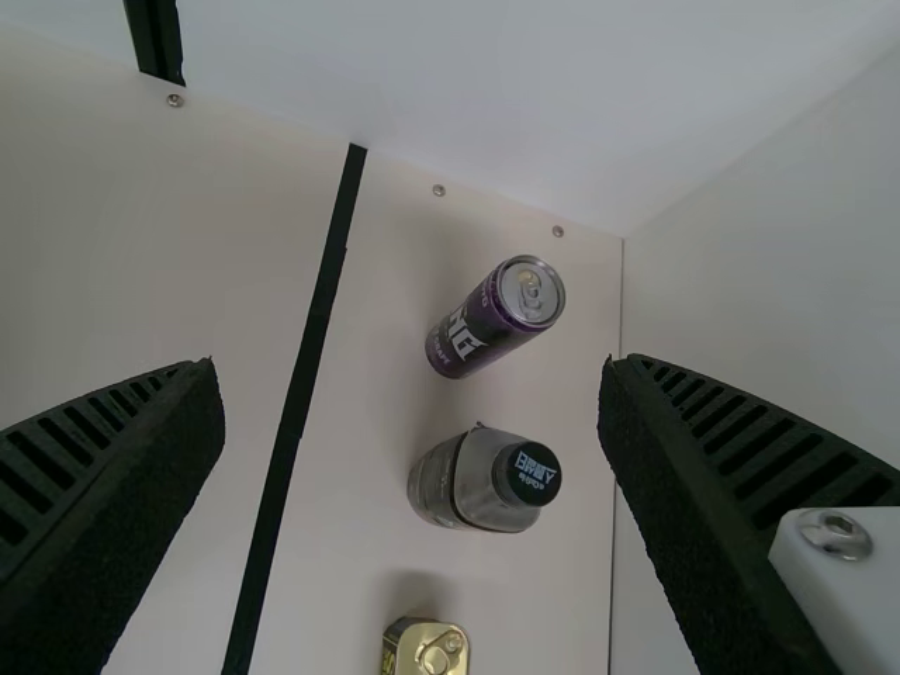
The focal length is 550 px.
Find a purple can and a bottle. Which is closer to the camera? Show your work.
Purple can: pixel (516, 303), depth ≈ 38.1 cm
Bottle: pixel (488, 478), depth ≈ 34.0 cm
Compare the depths: 34.0 < 38.1
Closer to the camera: bottle
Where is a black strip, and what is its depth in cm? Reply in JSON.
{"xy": [155, 24], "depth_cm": 44.5}
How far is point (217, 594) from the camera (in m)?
0.39
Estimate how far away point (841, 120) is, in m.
0.41
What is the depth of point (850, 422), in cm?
34.6
